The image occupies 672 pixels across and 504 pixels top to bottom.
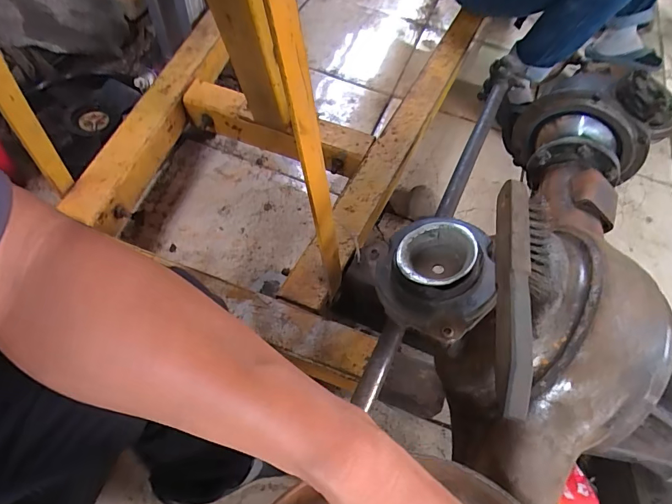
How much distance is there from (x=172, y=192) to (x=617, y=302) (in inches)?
31.59

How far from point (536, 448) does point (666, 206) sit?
870mm

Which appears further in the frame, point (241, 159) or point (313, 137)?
point (241, 159)

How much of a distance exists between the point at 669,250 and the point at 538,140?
0.50 meters

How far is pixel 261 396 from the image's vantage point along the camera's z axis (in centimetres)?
20.8

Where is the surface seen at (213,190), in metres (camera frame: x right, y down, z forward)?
(-0.262, -0.133, 0.879)

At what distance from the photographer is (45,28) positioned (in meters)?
0.85

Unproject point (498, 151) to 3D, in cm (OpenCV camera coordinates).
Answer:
(37.3, -23.1, 90.4)

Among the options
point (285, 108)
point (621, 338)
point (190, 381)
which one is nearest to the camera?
point (190, 381)

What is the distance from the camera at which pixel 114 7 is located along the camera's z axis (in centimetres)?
98.1

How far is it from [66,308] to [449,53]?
905mm

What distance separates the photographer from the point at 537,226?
15.26 inches

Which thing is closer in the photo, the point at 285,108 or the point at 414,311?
the point at 414,311

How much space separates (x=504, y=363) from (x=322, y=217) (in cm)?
27.1

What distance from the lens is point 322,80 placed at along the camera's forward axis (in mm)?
1076

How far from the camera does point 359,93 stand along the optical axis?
1.06 m

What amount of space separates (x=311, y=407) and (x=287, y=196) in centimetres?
72.0

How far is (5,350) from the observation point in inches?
8.93

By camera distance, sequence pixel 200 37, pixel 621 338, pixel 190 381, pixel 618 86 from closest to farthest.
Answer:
pixel 190 381
pixel 621 338
pixel 618 86
pixel 200 37

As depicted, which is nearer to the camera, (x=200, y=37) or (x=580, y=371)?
(x=580, y=371)

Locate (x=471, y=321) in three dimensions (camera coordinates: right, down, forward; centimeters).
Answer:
(12.7, 6.5, 37.0)

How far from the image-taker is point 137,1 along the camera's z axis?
957mm

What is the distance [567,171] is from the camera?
0.54 m
